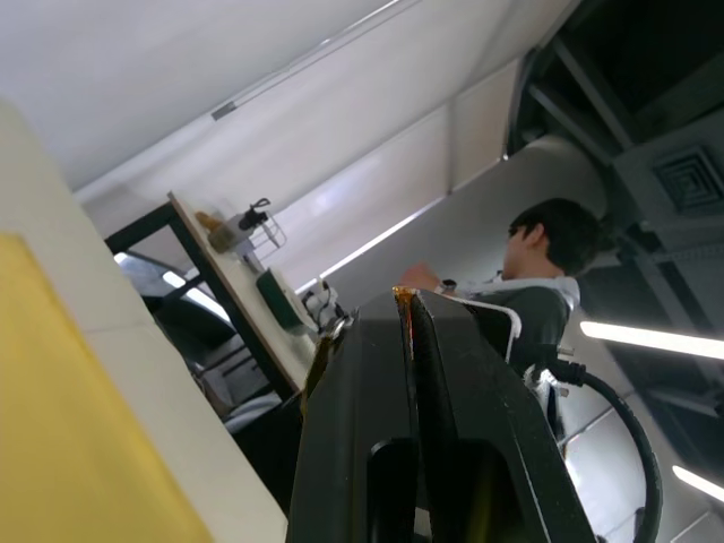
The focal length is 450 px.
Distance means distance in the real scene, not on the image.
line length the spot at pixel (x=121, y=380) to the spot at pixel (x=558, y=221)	101.8 cm.
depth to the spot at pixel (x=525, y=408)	6.3 cm.
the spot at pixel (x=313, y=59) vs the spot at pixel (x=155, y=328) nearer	The spot at pixel (x=155, y=328).
